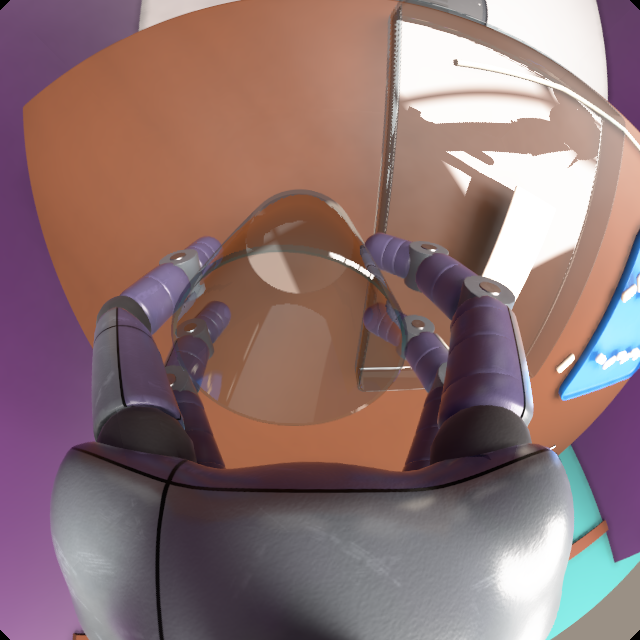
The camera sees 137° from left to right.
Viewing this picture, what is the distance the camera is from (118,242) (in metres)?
0.27

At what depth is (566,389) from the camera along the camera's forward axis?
479mm

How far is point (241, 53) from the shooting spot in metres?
0.16

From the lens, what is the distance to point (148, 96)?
170 millimetres

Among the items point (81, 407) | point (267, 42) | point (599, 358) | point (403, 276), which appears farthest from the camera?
point (81, 407)

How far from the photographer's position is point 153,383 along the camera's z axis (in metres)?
0.05

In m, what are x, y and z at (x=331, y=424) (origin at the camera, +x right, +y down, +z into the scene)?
(0.022, 0.203, 0.493)

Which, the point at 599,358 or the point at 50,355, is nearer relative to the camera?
the point at 599,358

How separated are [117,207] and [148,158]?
0.250 feet

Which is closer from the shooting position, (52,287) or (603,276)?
(603,276)

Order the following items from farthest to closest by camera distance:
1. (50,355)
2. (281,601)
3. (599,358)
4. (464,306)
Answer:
(50,355), (599,358), (464,306), (281,601)

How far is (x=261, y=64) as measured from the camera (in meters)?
0.17

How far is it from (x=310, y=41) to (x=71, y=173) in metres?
0.32

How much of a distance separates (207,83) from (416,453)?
1.073 ft

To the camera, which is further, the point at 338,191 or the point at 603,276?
the point at 603,276

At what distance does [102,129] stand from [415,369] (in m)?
0.39

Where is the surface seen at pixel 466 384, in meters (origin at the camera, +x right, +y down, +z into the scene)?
(0.032, 0.014, 0.052)

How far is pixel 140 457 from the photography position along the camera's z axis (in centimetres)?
3.3

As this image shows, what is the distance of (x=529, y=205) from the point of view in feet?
0.66

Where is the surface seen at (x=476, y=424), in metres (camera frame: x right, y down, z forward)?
(0.029, 0.019, 0.041)

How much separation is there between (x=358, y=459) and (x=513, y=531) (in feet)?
2.18

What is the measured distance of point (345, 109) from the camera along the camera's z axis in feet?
0.65

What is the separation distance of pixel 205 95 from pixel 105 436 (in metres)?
0.29
